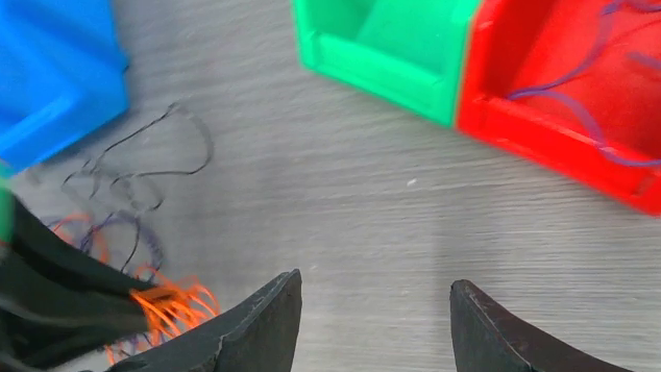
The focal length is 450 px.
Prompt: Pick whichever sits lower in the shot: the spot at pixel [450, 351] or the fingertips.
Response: The spot at pixel [450, 351].

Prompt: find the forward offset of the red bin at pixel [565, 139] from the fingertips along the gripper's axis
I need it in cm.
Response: 10.1 centimetres.

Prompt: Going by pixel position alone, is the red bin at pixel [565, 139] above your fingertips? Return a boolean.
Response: True.

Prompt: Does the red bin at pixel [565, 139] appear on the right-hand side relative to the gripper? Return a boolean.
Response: True

